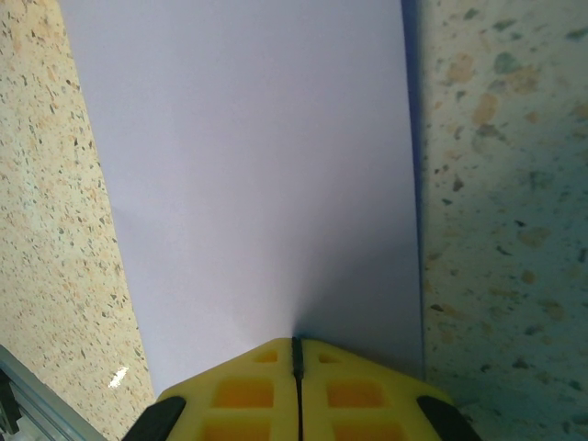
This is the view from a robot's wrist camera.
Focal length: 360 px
### I'd like the distance from the camera to pixel 346,352.
~8.0 cm

### Which one's further back, pixel 558,272 or the paper at 257,184?
the paper at 257,184

### the depth at pixel 64,304?
~17.6 cm

### Using depth, how far is the paper at 257,184 from pixel 462,336?
~5.3 cm

### Compared with pixel 364,139, is pixel 142,372 farther from the camera? Return a boolean.
true

### What's the as-the-crow-flies distance from pixel 142,372 to pixel 346,352?
~11.0 cm

### Please determine how far apart pixel 423,255 and pixel 558,272 are.
~2.1 cm

### Tell me how far into the scene pixel 423,255 sits, measured from the camera.
~6.7 cm

